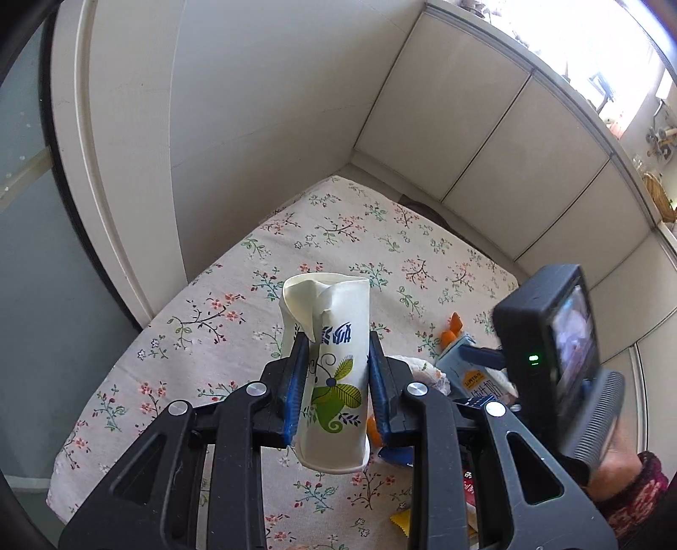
Input: Based on this photo, what's the distance between the table near <203, 339> and pixel <404, 137> (meters)? Format: JSON
Output: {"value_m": 0.899}
Input: Based on this photo, what's the distance between the crumpled paper cup near <332, 377> and pixel <326, 469> (meters)? Format: JSON
Output: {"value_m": 0.043}
Input: Based on this photo, what's the distance between pixel <233, 193> and pixel <449, 343> (meters)? Format: JSON
Output: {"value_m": 0.438}
